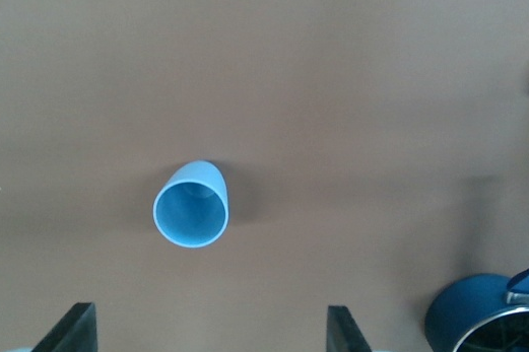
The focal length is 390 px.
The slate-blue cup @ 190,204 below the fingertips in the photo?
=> no
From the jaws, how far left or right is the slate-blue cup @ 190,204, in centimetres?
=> 5 to the left
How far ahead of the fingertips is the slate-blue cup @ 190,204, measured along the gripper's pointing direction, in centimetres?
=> 33
